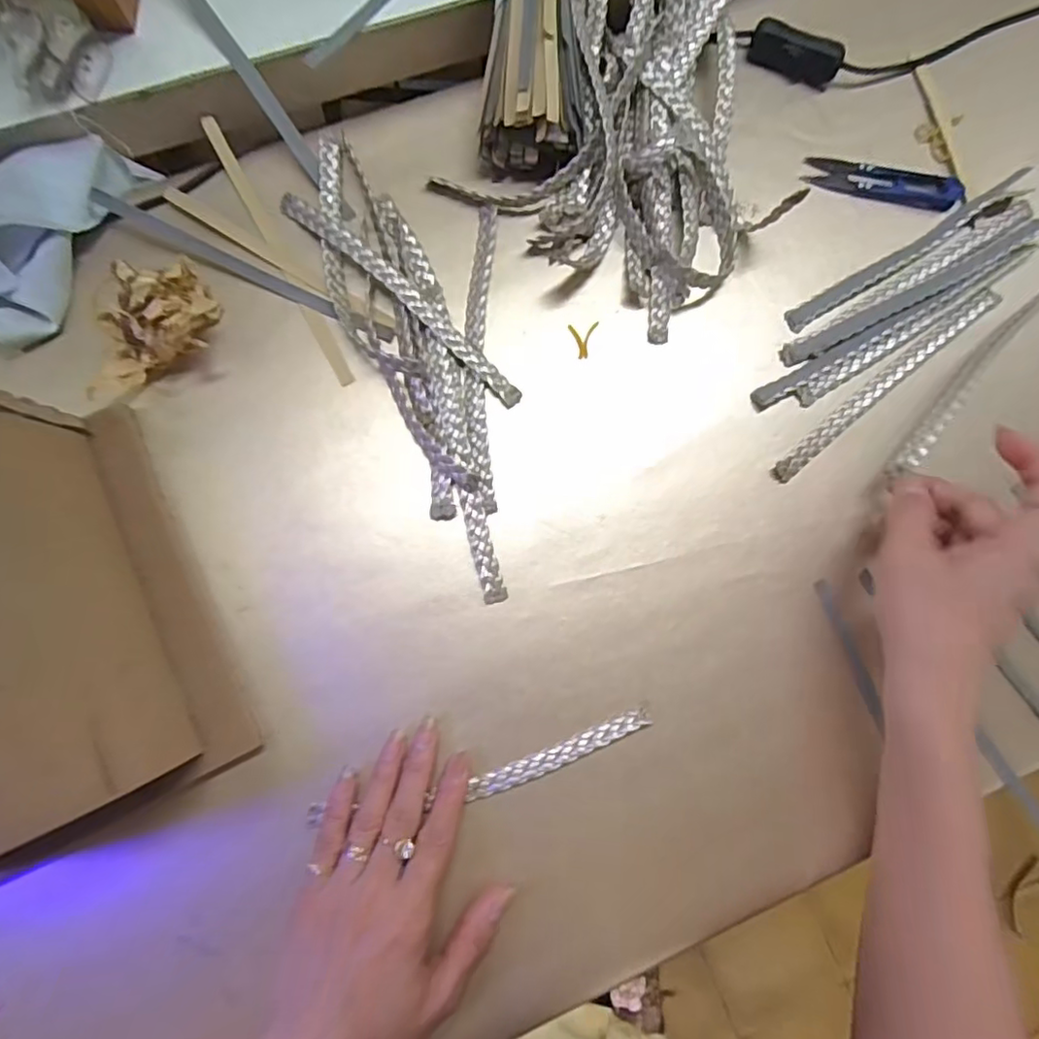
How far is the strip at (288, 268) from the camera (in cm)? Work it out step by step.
Edges: (206, 115), (351, 384)
Real span ~ 18.6 cm
Span in pixels = sqrt((351 - 206)**2 + (384 - 115)**2) = 306 px
Focal length ~ 610 px
Distance = focal length * real span / span in pixels = 610 * 18.6 / 306 = 37.1 cm
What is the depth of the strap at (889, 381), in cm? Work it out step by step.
Edges: (772, 476), (993, 289)
Real span ~ 17.9 cm
Span in pixels = sqrt((993 - 772)**2 + (476 - 289)**2) = 289 px
Distance = focal length * real span / span in pixels = 610 * 17.9 / 289 = 37.8 cm
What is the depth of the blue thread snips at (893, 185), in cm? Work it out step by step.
Edges: (802, 176), (961, 202)
Real span ~ 10.6 cm
Span in pixels = sqrt((961 - 802)**2 + (202 - 176)**2) = 161 px
Distance = focal length * real span / span in pixels = 610 * 10.6 / 161 = 40.2 cm
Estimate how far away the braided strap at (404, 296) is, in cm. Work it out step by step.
Edges: (287, 195), (519, 398)
Real span ~ 18.4 cm
Span in pixels = sqrt((519 - 287)**2 + (398 - 195)**2) = 308 px
Distance = focal length * real span / span in pixels = 610 * 18.4 / 308 = 36.4 cm
